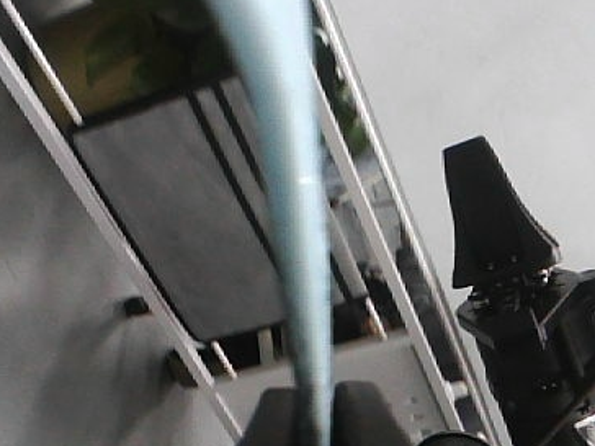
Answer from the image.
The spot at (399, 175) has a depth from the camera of 109.1cm.
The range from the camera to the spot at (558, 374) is 40.6cm.
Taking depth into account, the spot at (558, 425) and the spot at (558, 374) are 2.5cm apart.
